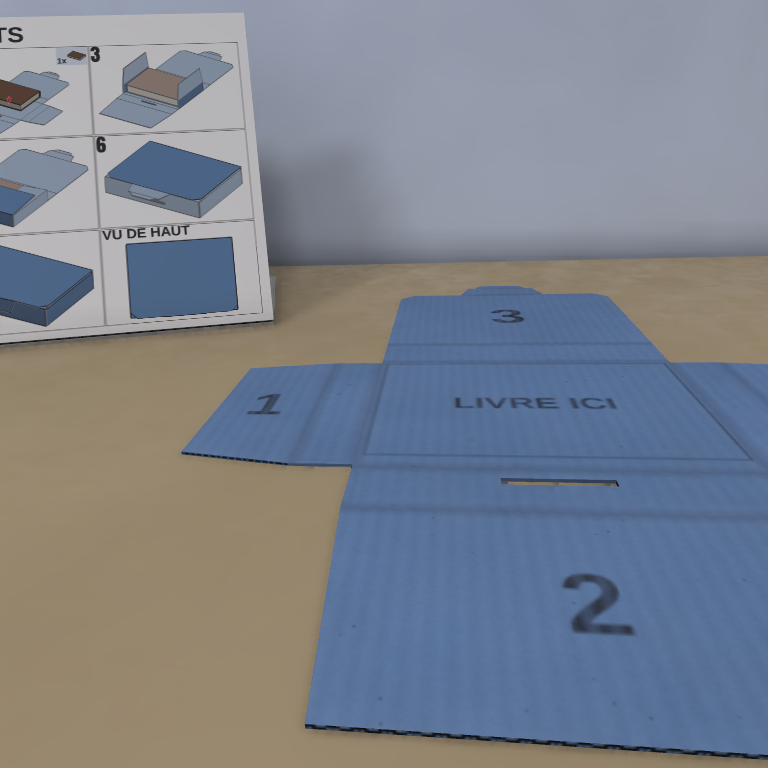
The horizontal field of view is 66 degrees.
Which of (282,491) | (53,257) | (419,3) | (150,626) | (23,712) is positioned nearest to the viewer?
(23,712)

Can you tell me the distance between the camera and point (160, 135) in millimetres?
538

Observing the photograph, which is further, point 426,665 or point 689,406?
point 689,406

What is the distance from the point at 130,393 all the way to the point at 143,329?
0.131m

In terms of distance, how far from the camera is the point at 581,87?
673 millimetres

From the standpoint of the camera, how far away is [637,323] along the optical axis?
1.613 ft

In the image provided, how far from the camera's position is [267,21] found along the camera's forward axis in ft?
2.230

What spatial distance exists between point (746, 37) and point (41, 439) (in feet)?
2.539

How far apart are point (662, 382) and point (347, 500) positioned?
0.742 ft

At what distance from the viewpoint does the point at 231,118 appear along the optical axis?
548 mm

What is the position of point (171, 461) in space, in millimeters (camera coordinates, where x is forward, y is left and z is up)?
(313, 112, -41)

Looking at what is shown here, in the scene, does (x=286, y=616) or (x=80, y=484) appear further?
(x=80, y=484)

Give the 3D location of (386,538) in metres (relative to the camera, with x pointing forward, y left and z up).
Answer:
(0.242, -0.001, -0.063)

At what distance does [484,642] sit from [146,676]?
0.108 meters

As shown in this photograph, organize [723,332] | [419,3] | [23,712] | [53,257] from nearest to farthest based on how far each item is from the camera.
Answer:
[23,712]
[723,332]
[53,257]
[419,3]

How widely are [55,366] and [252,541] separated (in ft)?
0.977

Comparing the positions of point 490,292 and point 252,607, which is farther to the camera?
point 490,292

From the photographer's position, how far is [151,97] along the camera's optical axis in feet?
1.779

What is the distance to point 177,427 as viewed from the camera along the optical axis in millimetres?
349

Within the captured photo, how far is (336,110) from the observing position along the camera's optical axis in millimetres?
709

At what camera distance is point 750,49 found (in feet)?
2.108

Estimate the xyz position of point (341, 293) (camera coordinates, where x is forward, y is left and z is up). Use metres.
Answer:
(0.627, 0.045, 0.096)

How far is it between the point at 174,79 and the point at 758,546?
578 mm
